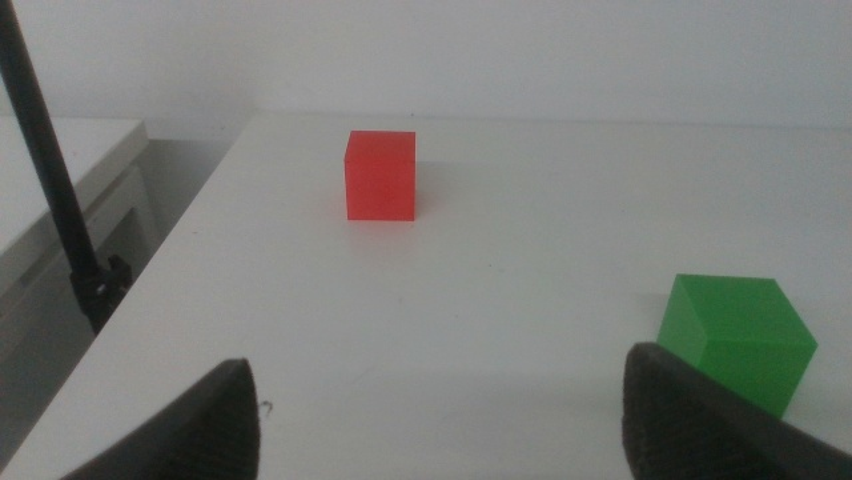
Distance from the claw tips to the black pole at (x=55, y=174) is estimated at 403 mm.
